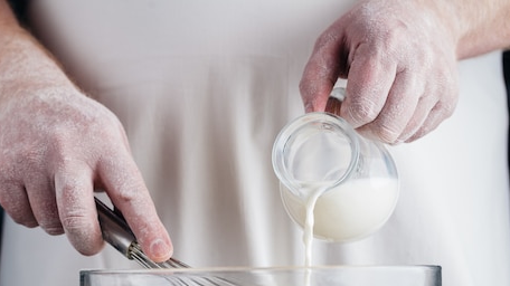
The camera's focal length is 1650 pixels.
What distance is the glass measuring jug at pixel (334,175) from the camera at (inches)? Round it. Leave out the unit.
43
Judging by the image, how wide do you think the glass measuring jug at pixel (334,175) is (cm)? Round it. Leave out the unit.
8
